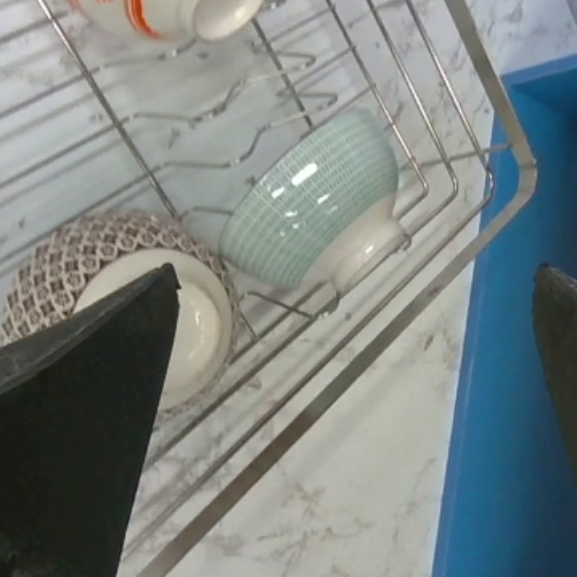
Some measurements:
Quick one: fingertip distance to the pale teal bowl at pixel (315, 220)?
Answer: The fingertips are 14.5 centimeters from the pale teal bowl.
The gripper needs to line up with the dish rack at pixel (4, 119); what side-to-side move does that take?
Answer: 18.2 centimeters to the left, roughly.
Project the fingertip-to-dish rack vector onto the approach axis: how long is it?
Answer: About 16.1 centimeters.
